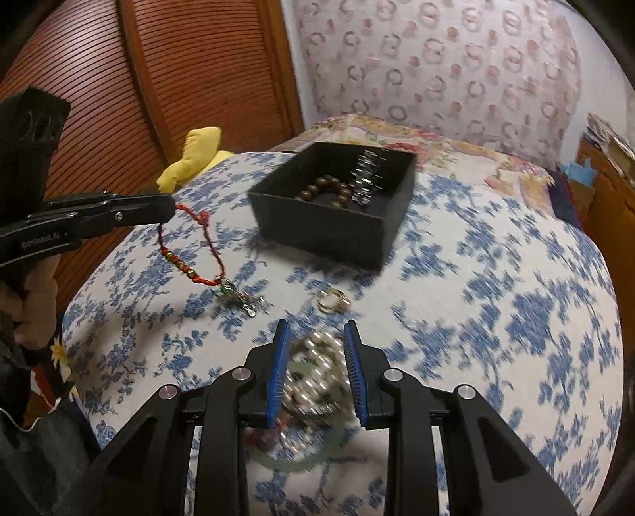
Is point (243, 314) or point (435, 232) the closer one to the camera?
point (243, 314)

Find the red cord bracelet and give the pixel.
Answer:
(191, 246)

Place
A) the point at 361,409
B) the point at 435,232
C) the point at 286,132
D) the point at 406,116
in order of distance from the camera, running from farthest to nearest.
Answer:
1. the point at 406,116
2. the point at 286,132
3. the point at 435,232
4. the point at 361,409

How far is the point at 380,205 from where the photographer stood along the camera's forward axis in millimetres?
259

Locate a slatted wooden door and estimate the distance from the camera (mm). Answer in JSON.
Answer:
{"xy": [179, 79], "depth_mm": 594}

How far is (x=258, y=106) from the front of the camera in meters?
0.986

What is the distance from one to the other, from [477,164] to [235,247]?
43.29 inches

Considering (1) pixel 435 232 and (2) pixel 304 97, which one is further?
(2) pixel 304 97

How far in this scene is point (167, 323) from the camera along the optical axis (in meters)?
0.196

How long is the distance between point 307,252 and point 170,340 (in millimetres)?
153

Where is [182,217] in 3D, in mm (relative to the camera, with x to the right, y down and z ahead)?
(-199, -75, 319)

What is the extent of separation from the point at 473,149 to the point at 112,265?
1421 mm

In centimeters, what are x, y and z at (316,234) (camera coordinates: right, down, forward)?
(0.0, -2.8, 20.2)

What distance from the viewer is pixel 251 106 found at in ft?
3.130

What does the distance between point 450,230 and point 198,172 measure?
65.8 centimetres

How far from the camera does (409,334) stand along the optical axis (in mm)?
160

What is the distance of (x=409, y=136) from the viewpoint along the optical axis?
1.078m

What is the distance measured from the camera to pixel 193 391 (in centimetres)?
7.2

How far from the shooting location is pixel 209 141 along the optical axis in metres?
0.580
